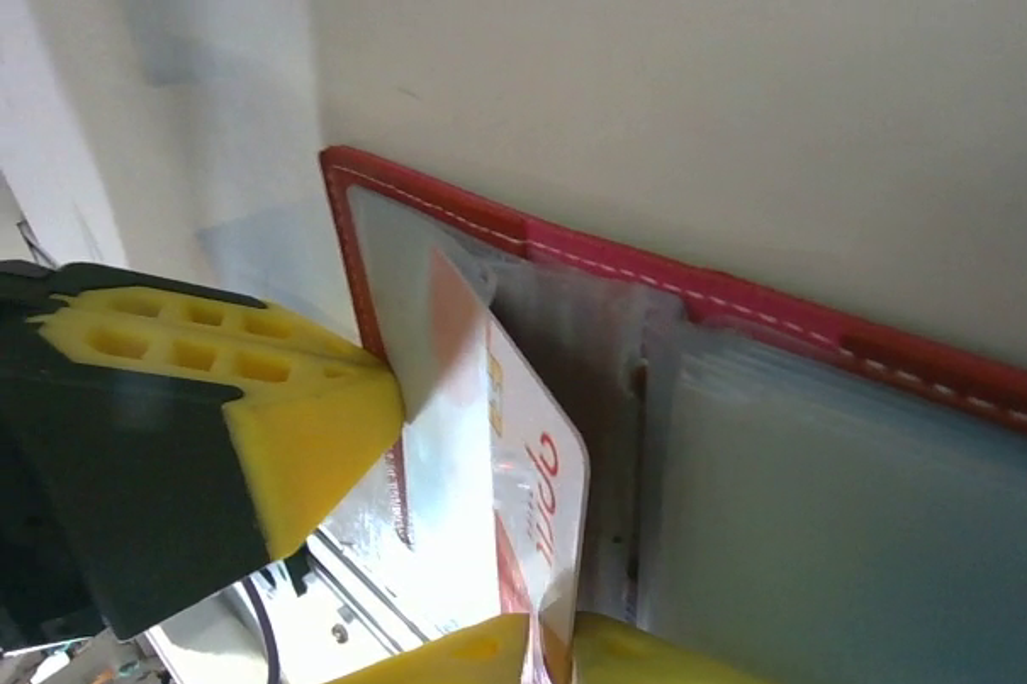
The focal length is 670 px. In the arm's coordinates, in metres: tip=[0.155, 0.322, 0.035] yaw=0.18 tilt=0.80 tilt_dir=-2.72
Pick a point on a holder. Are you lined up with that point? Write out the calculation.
Holder: at (764, 314)
Going straight down, the gripper lands at: (654, 553)
Error right in the picture ~ 0.010 m
Error up in the picture ~ 0.048 m
Picture right, in the arm's axes = (cos(yaw), sin(yaw)) = (cos(0.18), sin(0.18)) = (0.984, 0.179)
Picture up, in the arm's axes = (-sin(yaw), cos(yaw)) = (-0.179, 0.984)
Move = error right * picture right + error up * picture up = 0.010 * (0.984, 0.179) + 0.048 * (-0.179, 0.984) = (0.001, 0.049) m
New position = tip + move = (0.155, 0.322) + (0.001, 0.049) = (0.156, 0.371) m
Length of the move = sqrt(0.001**2 + 0.049**2) = 0.049 m
Lined up (within 0.02 m)? 0.049 >= 0.02, so no
